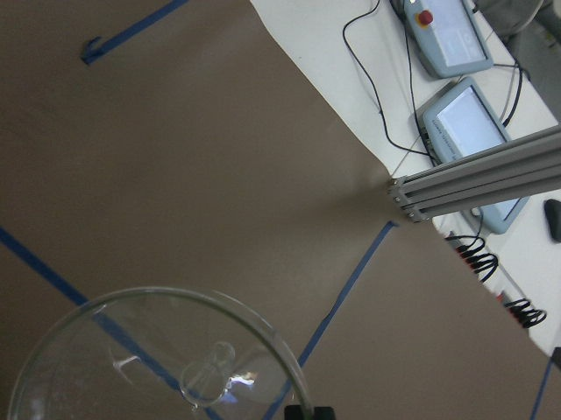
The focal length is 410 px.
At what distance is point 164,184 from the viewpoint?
1.415 ft

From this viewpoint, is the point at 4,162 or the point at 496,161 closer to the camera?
the point at 4,162

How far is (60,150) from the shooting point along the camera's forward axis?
0.384 metres

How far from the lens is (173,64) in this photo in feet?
1.515

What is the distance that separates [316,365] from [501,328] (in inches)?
15.79

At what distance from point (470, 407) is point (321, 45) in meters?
0.629

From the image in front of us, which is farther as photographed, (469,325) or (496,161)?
(469,325)

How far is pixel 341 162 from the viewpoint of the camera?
572 mm

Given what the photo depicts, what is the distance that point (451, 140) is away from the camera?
81.7 centimetres

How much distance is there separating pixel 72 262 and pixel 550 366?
83.6 centimetres

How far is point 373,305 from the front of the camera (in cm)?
55.4

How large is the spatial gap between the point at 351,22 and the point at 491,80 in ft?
1.286

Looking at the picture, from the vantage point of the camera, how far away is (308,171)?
53.6cm

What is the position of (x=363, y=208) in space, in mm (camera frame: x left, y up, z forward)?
(-117, 4, 576)

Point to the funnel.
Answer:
(131,350)

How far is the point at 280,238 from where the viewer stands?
0.495 m

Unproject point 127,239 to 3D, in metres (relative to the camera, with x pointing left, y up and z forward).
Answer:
(0.151, -0.027, 0.401)

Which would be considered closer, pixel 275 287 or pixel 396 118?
pixel 275 287
